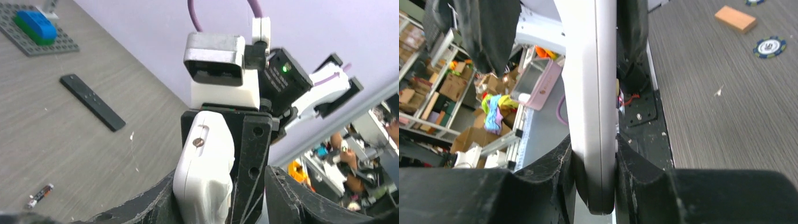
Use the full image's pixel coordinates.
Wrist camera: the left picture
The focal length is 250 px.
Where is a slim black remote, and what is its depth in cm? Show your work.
Position in the image: (92, 103)
Edge pixels: (64, 75), (120, 128)
Size in the image = √((120 − 64)² + (128 − 75)²) = 77 px
Physical size ≈ 15.3 cm
Distance from the camera = focal length × physical size / size in the image = 250 × 15.3 / 77 = 49.7 cm
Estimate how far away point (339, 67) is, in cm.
47.5
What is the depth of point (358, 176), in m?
1.502
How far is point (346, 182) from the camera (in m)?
1.573
